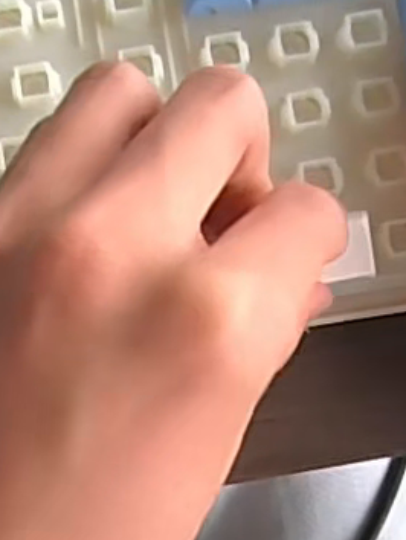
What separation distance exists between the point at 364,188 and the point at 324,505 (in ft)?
0.49

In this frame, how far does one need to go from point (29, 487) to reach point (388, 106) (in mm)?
148

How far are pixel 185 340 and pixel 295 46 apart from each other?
5.03 inches

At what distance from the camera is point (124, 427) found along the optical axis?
143 millimetres

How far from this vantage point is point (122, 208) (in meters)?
0.15

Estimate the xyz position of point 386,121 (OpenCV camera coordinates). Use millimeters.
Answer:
(48, -39, 242)

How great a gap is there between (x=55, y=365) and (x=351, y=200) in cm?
11.9

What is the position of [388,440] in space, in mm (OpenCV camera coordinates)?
(50, 46, 242)

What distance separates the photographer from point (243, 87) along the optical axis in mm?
178

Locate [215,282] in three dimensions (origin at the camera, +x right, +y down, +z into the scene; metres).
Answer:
(0.002, 0.002, 0.146)

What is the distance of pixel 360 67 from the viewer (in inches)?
9.64

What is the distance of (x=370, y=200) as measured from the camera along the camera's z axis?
239 mm

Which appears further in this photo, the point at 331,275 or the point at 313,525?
the point at 313,525

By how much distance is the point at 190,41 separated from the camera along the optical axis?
0.25 meters

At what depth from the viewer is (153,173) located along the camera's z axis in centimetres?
15.8

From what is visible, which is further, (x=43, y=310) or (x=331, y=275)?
(x=331, y=275)

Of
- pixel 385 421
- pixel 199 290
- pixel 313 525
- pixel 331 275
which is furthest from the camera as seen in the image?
pixel 313 525

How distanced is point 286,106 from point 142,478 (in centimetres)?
12.8

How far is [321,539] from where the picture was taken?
13.23 inches

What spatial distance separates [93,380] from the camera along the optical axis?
0.468ft

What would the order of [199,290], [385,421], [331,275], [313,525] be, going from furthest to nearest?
[313,525]
[385,421]
[331,275]
[199,290]

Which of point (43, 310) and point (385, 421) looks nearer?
point (43, 310)
